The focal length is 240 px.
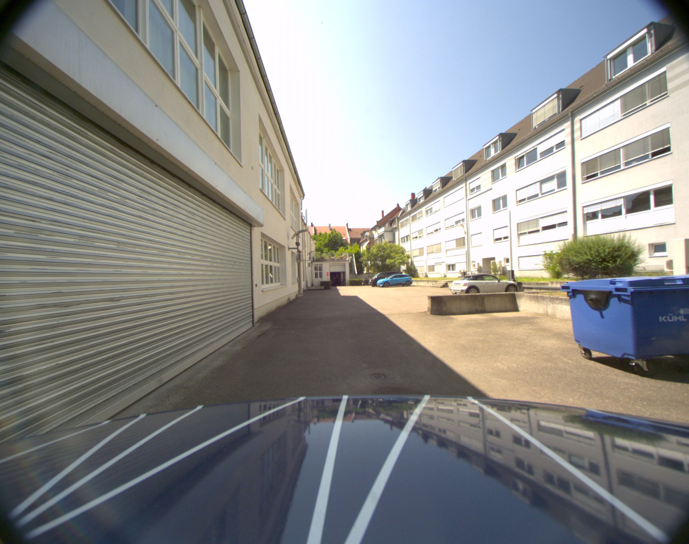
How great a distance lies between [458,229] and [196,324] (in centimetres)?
3202

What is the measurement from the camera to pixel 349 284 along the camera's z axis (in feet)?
116

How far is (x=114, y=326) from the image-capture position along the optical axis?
110 inches

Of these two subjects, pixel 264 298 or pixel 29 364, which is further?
pixel 264 298

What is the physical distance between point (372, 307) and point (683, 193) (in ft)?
56.0

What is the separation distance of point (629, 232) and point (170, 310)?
22769 millimetres

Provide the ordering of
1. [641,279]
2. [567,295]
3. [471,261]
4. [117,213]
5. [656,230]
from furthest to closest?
[471,261] > [656,230] > [641,279] > [567,295] > [117,213]

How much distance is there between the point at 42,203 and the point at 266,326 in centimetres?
628

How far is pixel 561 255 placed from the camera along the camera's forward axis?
14.3 metres

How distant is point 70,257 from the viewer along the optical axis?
2.34m

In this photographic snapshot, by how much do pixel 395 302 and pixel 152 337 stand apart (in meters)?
12.1

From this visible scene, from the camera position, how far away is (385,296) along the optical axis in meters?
17.9

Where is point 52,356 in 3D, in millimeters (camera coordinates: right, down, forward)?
(-2631, 735, 2169)

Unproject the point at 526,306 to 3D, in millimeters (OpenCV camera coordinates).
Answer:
(6011, 1055, 8037)

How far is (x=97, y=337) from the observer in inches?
102

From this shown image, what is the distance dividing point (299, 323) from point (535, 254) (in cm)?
2186

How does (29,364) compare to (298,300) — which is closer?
(29,364)

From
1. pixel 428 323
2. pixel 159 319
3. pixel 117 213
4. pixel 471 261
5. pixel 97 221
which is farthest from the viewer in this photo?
pixel 471 261

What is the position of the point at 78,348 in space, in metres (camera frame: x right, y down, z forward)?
(-2.65, 0.73, 2.39)

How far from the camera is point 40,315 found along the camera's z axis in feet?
6.85

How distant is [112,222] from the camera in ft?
9.22

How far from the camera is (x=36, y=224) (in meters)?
2.10

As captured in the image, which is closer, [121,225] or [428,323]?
[121,225]
